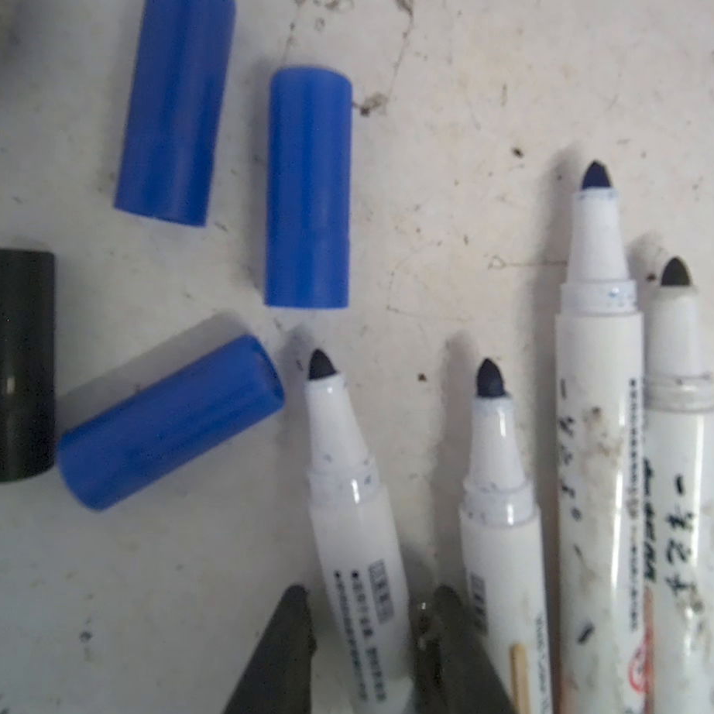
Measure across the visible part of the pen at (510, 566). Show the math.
Real size ≈ 1.3 cm
Edges: (466, 569), (543, 564)
Size in pixels = sqrt((543 - 466)^2 + (569 - 564)^2) = 77 px
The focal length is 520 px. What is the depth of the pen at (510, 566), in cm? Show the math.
Distance from the camera = focal length * real size / size in pixels = 520 * 1.3 / 77 = 8.8 cm
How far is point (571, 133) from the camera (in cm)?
9.2
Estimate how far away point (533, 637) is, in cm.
8.8
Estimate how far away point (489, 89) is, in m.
0.091
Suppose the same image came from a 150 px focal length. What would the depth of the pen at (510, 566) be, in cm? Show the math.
Distance from the camera = focal length * real size / size in pixels = 150 * 1.3 / 77 = 2.5 cm
